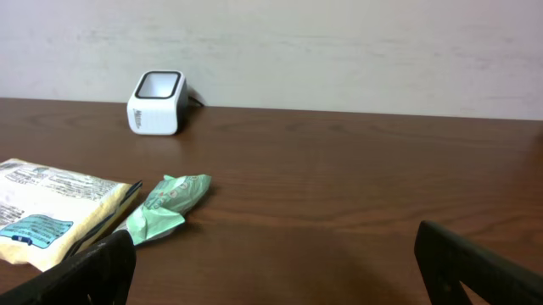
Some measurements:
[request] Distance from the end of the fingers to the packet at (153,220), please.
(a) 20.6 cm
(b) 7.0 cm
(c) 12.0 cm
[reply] (a)
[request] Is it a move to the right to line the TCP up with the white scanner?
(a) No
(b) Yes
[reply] (a)
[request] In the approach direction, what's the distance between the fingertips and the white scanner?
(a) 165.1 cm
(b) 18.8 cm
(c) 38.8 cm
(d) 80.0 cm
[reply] (c)
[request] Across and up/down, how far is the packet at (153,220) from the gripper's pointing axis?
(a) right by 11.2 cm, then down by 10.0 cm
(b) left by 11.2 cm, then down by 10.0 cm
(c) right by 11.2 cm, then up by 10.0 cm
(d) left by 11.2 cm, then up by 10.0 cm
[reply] (b)
